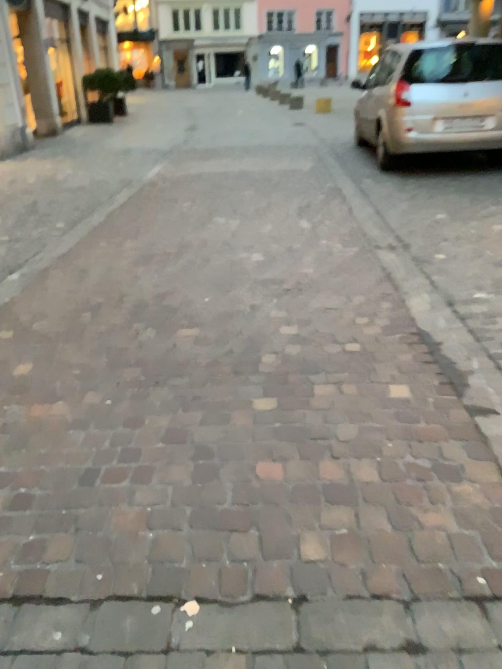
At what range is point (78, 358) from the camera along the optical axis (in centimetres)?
289

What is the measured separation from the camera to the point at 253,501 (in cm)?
183

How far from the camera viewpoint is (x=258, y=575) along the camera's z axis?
5.14 feet

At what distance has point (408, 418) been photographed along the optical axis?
2.26 metres

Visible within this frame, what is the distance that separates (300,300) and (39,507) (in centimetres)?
207

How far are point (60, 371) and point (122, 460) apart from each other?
89 cm

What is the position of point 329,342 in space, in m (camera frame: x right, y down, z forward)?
(0.42, 0.08, 2.93)

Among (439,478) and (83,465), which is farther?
(83,465)

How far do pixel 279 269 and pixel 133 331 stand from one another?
1331 mm

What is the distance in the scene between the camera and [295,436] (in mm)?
2166

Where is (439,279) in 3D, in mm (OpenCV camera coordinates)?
(1279, -321, 3752)

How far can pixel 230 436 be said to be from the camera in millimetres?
2180

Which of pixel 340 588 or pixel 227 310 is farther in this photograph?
pixel 227 310

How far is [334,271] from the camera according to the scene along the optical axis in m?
3.97

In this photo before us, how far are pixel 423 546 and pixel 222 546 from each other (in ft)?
1.95

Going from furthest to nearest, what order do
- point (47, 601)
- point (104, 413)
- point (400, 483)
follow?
point (104, 413), point (400, 483), point (47, 601)

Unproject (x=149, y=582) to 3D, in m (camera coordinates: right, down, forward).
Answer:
(-0.28, 0.72, 1.56)

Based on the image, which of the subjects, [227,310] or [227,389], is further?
[227,310]

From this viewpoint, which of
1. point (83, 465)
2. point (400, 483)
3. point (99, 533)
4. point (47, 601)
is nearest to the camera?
point (47, 601)

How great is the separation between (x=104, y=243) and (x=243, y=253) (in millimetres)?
1304

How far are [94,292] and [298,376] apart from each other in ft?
6.04

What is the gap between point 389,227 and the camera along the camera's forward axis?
4836mm

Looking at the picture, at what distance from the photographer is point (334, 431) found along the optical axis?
2.19 meters
